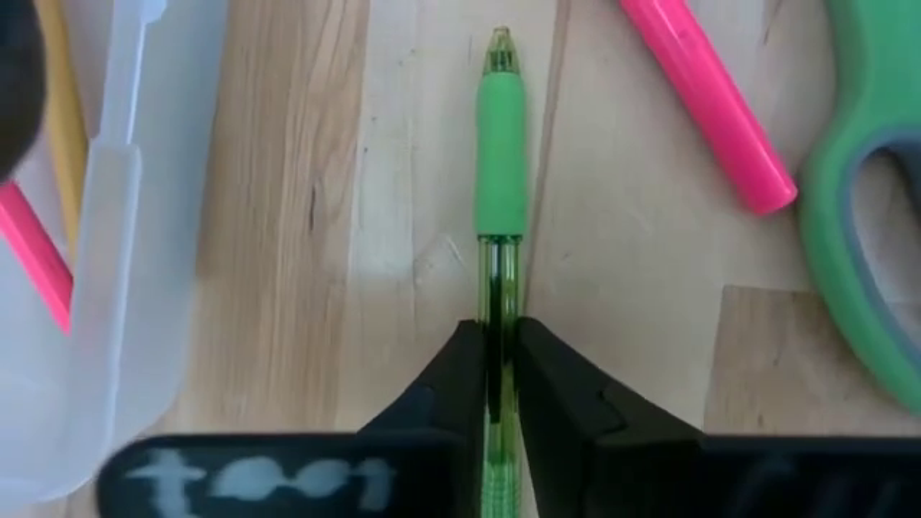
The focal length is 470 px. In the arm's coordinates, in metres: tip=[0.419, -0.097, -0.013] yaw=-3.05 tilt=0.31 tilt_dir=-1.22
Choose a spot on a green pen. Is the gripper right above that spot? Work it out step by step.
Green pen: pixel (498, 160)
Spot straight below the gripper: (507, 345)
Gap right in the image ≈ -0.001 m
Gap up in the image ≈ 0.040 m
Image right, in the arm's axes = (cos(yaw), sin(yaw)) = (cos(-3.05), sin(-3.05)) = (-0.996, -0.091)
Image up, in the arm's axes = (-sin(yaw), cos(yaw)) = (0.091, -0.996)
Move = gap right · image right + gap up · image up = -0.001 · (-0.996, -0.091) + 0.040 · (0.091, -0.996) = (0.005, -0.040) m
New position = tip + move = (0.419, -0.097) + (0.005, -0.040) = (0.424, -0.137) m
Distance to move = √(0.005² + (-0.040)²) = 0.040 m
Lined up (within 0.02 m)? 0.040 ≥ 0.02, so no
